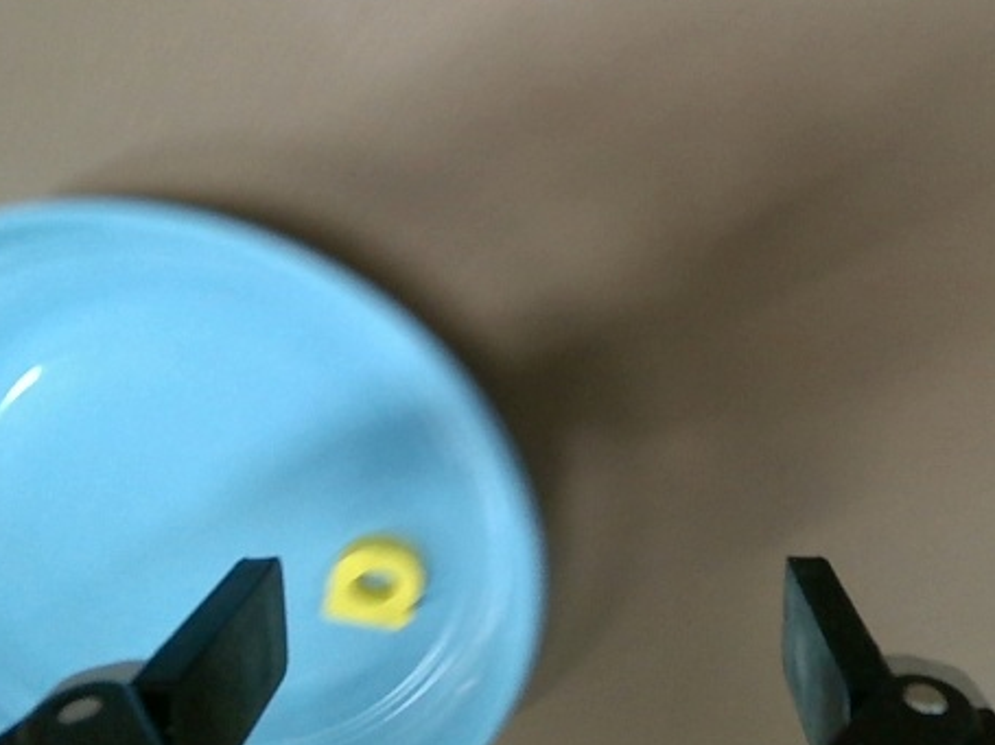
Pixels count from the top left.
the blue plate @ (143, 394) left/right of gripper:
Left
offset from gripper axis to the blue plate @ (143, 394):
Left 0.105 metres, then up 0.022 metres
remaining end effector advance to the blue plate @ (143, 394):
0.055 metres
